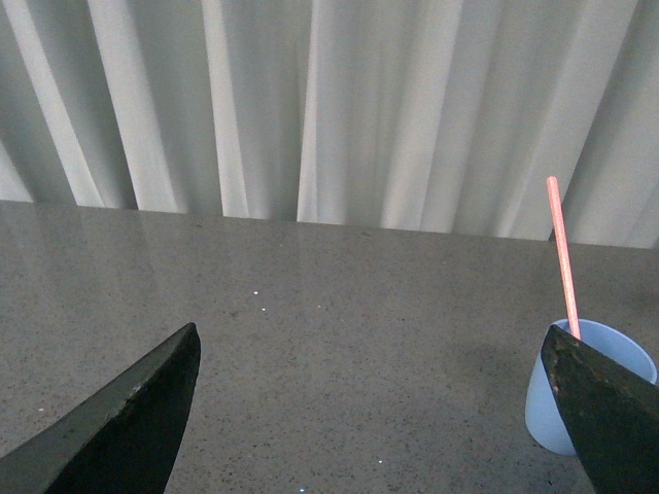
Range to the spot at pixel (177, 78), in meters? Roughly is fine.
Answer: 0.62 meters
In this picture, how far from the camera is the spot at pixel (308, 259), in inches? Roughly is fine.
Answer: 24 inches
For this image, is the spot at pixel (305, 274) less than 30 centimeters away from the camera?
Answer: nope
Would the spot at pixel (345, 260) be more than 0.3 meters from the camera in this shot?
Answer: yep
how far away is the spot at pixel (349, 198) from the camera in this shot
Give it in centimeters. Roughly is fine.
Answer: 69 centimeters
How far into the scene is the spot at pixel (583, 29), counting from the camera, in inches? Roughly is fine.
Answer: 19 inches
